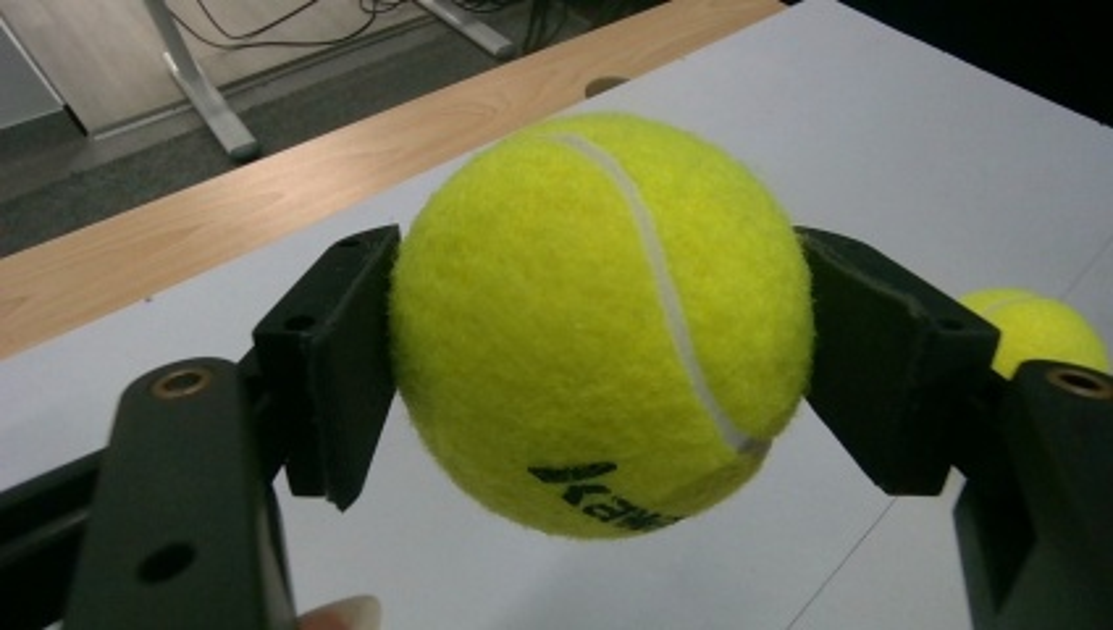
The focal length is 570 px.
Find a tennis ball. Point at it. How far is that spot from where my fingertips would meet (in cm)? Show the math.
Where the fingertips would meet: pixel (581, 290), depth ≈ 10.8 cm
Tennis ball: pixel (599, 287), depth ≈ 5.9 cm
Forward = object depth − fingertip depth = 5.9 − 10.8 = -4.9 cm
Right of the fingertips ≈ 0.0 cm
Down from the fingertips ≈ 0.2 cm
Distance = √(forward² + right² + down²) = √((-4.9)² + 0.0² + 0.2²) = 4.9 cm
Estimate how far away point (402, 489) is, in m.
0.236
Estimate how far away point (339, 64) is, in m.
1.671
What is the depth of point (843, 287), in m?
0.086
